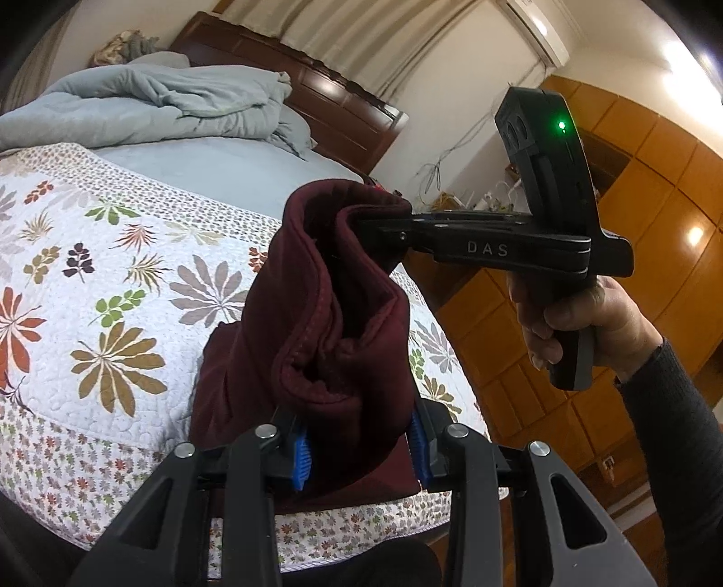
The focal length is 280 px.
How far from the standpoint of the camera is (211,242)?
51.4 cm

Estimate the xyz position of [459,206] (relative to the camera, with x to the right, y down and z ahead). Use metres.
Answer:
(0.829, -0.848, 2.113)

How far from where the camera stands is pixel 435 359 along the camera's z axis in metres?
0.689

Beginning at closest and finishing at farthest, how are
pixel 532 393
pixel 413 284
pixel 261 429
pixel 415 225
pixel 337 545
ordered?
pixel 261 429 → pixel 415 225 → pixel 337 545 → pixel 413 284 → pixel 532 393

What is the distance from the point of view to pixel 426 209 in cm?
230.3

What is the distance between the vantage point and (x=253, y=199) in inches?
29.13

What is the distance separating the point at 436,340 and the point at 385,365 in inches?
28.42

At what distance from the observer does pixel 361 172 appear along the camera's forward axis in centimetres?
183.1

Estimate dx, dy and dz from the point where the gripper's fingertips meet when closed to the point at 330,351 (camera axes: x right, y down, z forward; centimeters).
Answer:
(-0.9, -2.1, -4.3)

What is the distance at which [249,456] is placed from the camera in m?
0.064

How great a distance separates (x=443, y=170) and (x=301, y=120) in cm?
132.5

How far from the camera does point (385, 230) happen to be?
0.536 ft

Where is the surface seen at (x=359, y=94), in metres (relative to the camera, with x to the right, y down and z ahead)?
(-0.007, -1.445, 1.475)

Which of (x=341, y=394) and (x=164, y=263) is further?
(x=164, y=263)

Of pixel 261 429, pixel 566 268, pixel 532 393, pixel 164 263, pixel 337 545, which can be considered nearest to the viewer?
pixel 261 429

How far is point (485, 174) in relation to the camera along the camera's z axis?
2.177 meters

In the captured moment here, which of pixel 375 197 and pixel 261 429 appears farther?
pixel 375 197

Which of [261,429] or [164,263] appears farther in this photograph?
[164,263]

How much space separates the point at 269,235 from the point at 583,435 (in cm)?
161.6

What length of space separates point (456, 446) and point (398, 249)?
12.4 cm

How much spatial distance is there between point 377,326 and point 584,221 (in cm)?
12.6

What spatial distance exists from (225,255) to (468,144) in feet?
7.438

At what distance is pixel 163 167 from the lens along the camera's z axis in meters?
0.576

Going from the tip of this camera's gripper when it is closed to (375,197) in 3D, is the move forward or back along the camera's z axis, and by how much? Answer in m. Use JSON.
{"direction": "forward", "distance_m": 0.044}

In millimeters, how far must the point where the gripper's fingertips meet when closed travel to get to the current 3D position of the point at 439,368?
593

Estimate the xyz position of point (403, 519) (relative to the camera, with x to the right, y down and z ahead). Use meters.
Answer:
(0.064, 0.320, 0.325)

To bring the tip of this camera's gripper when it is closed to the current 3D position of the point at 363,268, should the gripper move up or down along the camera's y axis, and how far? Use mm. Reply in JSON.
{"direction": "up", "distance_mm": 50}
